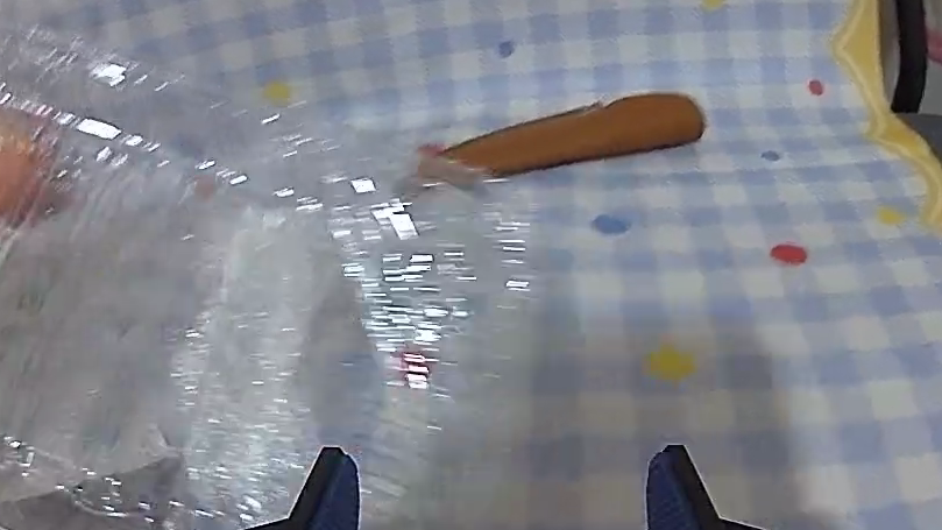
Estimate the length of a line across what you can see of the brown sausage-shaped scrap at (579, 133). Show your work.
Real size ≈ 12.8 cm
Edges: (438, 159), (703, 112)
Size in the image = sqrt((703 - 438)^2 + (159 - 112)^2) = 269 px
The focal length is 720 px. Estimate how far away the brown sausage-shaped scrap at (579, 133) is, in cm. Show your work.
Distance = focal length * real size / size in the image = 720 * 12.8 / 269 = 34.3 cm
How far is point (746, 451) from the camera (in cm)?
19.4
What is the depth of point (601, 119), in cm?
33.2
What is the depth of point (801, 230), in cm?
27.3
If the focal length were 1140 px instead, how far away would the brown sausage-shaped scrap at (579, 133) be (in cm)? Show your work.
Distance = focal length * real size / size in the image = 1140 * 12.8 / 269 = 54.2 cm
